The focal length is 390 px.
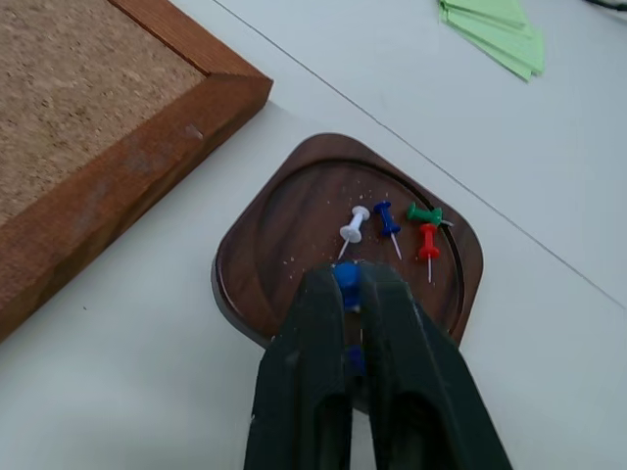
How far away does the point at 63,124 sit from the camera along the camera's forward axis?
12.2 cm

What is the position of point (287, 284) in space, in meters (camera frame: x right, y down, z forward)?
(-0.007, 0.016, 0.127)

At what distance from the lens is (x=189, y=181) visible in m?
0.139

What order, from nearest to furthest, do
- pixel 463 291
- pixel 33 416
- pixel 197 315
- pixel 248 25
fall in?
pixel 33 416
pixel 197 315
pixel 463 291
pixel 248 25

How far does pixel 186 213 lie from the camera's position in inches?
5.27

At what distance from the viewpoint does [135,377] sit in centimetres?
10.9

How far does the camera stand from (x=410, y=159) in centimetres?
18.9

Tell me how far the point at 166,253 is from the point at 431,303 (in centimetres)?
9.6

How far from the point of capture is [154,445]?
104 mm

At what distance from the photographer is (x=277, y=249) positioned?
13.0 centimetres

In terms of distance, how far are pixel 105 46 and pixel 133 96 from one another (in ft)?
0.080

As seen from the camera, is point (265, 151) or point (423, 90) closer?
point (265, 151)

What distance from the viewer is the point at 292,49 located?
0.188 meters

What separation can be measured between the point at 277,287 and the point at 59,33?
119mm

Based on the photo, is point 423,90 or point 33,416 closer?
point 33,416

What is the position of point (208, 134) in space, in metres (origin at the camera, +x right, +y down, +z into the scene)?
(-0.035, -0.036, 0.136)

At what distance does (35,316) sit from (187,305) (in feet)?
0.135
